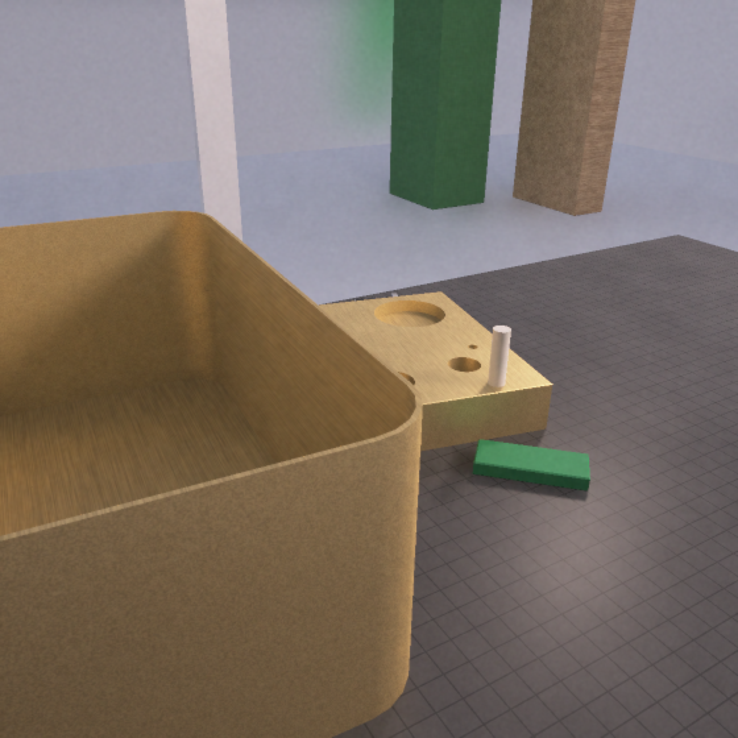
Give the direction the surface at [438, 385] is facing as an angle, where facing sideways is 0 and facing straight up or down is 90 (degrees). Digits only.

90

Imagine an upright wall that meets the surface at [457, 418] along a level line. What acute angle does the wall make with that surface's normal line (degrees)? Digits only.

90

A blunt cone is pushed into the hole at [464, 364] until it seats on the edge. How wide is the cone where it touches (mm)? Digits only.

22

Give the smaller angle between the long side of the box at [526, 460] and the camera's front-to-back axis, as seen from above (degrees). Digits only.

77

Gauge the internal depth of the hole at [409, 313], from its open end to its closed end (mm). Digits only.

9

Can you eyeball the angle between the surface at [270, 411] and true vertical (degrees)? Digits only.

0

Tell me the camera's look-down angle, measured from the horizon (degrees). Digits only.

27

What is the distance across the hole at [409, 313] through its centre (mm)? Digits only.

55

